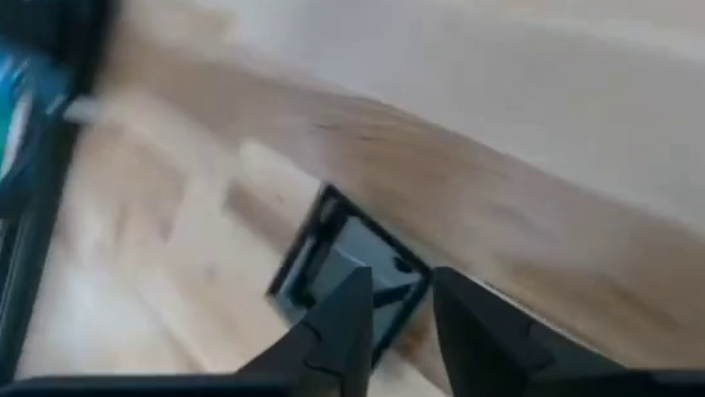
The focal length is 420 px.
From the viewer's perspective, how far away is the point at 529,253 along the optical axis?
134mm

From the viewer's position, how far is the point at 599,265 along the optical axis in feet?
0.397

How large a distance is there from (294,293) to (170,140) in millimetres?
151

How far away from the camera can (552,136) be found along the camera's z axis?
132 millimetres

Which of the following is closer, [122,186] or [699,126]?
[699,126]

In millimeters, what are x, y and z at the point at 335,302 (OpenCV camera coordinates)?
(-3, 20, 81)

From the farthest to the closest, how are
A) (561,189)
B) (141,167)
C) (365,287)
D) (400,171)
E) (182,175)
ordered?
(141,167) > (182,175) > (400,171) > (561,189) > (365,287)

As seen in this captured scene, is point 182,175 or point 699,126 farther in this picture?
point 182,175

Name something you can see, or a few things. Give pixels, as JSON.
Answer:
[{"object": "square plate", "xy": [349, 269]}]

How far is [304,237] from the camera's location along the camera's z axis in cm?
19.4

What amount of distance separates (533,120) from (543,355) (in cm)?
9.7

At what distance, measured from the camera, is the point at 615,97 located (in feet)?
0.400

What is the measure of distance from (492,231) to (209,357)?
0.591 feet

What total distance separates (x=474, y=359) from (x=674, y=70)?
0.102 m

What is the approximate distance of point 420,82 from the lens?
165 millimetres

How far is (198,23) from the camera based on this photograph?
26.8 cm

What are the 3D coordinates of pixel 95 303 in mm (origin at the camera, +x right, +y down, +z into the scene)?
(-205, 84, 336)

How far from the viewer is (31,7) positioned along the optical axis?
0.325 m
